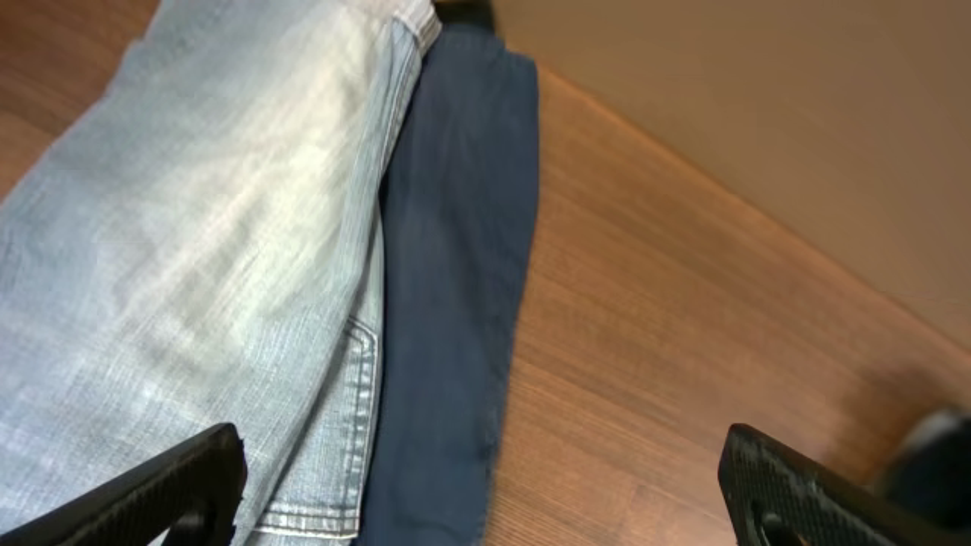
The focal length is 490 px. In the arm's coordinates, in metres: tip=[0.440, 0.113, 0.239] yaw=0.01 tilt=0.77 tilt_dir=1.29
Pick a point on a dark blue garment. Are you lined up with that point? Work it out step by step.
Dark blue garment: at (460, 190)
Going straight down, the gripper lands at: (389, 424)
Error right in the picture ≈ 0.040 m
Error up in the picture ≈ 0.155 m
Picture right, in the arm's axes = (cos(yaw), sin(yaw)) = (cos(0.01), sin(0.01)) = (1.000, 0.010)
Picture up, in the arm's axes = (-sin(yaw), cos(yaw)) = (-0.010, 1.000)
Move = error right × picture right + error up × picture up = 0.040 × (1.000, 0.010) + 0.155 × (-0.010, 1.000) = (0.038, 0.155) m
Target = tip + move = (0.440, 0.113) + (0.038, 0.155) = (0.478, 0.268) m
Distance to move = √(0.038² + 0.155²) = 0.160 m
Lined up (within 0.02 m)? 0.160 ≥ 0.02, so no
